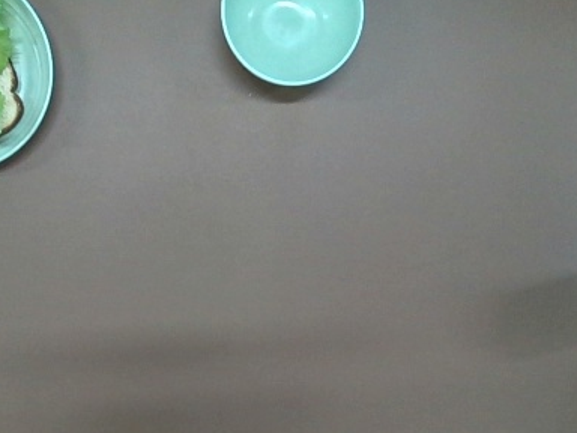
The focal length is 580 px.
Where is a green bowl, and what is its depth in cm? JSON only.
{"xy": [293, 11], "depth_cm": 57.8}
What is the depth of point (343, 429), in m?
0.66
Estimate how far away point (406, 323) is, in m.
0.64
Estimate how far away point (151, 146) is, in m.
0.61
